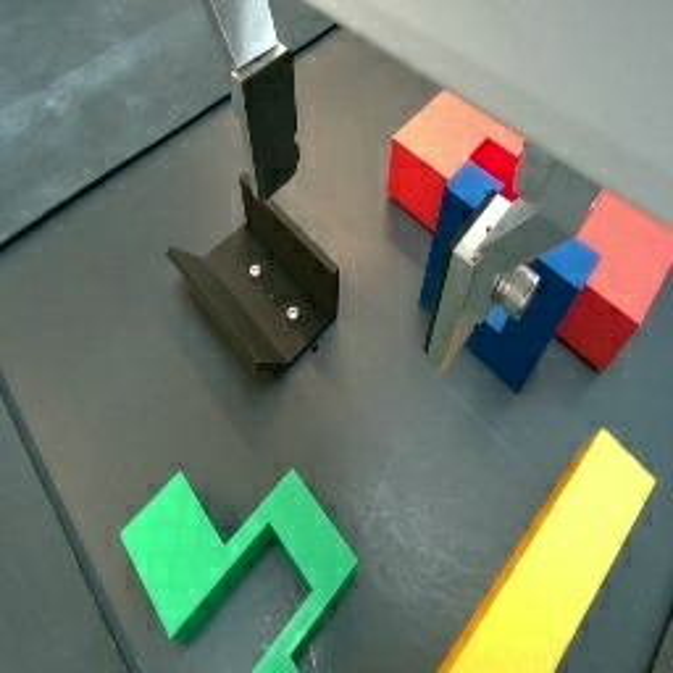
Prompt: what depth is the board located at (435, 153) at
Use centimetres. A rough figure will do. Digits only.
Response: 37

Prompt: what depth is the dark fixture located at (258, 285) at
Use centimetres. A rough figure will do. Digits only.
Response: 36

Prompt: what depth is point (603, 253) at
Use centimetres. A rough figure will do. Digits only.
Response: 32

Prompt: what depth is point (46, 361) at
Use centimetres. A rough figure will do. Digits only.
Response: 34

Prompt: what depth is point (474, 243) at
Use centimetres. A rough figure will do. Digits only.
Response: 11

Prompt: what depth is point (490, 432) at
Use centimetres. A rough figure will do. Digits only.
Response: 31

